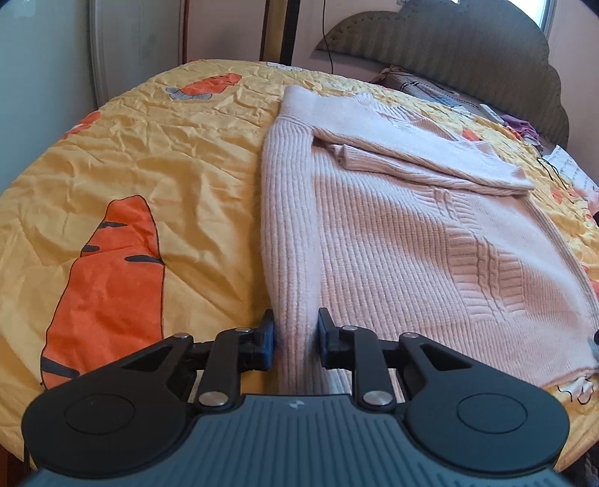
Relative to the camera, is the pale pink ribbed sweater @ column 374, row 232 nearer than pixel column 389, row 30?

yes

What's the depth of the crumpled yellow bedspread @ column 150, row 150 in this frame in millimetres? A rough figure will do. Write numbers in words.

two hundred sixty-nine millimetres

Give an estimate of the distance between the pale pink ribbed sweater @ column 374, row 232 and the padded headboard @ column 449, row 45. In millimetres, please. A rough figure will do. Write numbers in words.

one thousand six hundred nineteen millimetres

